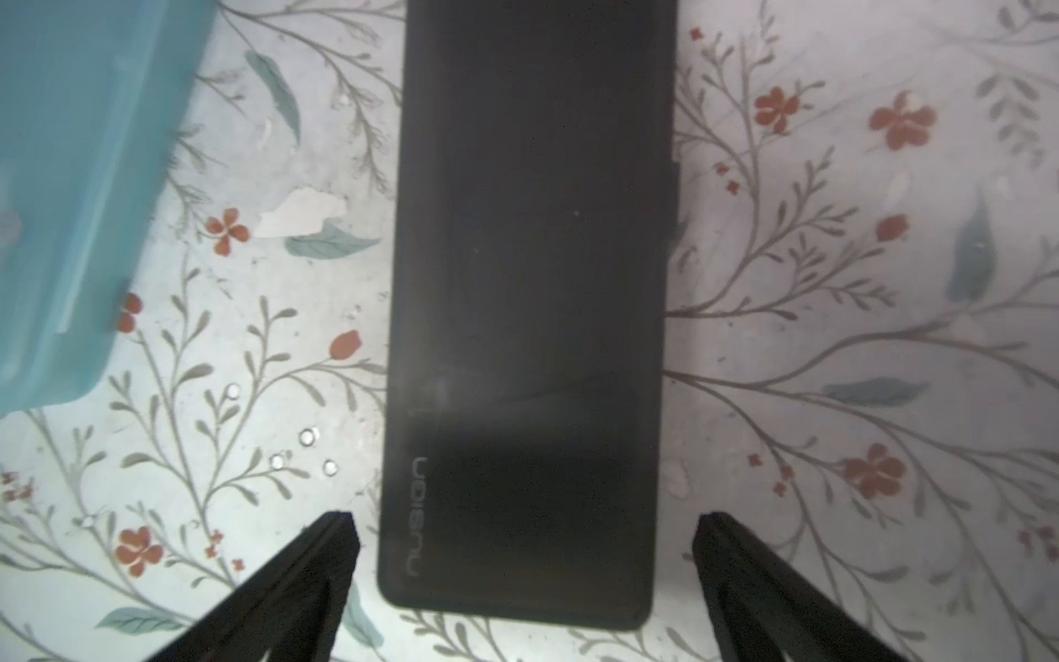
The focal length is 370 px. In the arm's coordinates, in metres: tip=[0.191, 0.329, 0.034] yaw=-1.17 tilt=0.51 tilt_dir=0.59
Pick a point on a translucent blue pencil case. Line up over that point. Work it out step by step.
Translucent blue pencil case: at (101, 60)
Where the gripper would land: (531, 514)
Offset right in the image ≈ -0.136 m
Offset up in the image ≈ 0.128 m
Image right, in the arm's axes = (cos(yaw), sin(yaw)) = (cos(-1.17), sin(-1.17)) = (0.390, -0.921)
Image up, in the arm's axes = (-sin(yaw), cos(yaw)) = (0.921, 0.390)
Move = offset right × image right + offset up × image up = -0.136 × (0.390, -0.921) + 0.128 × (0.921, 0.390) = (0.065, 0.175) m
New position = tip + move = (0.191, 0.329) + (0.065, 0.175) = (0.256, 0.504) m
Distance to move = √(0.065² + 0.175²) = 0.187 m
Lined up before moving (within 0.02 m)? 0.187 ≥ 0.02, so no
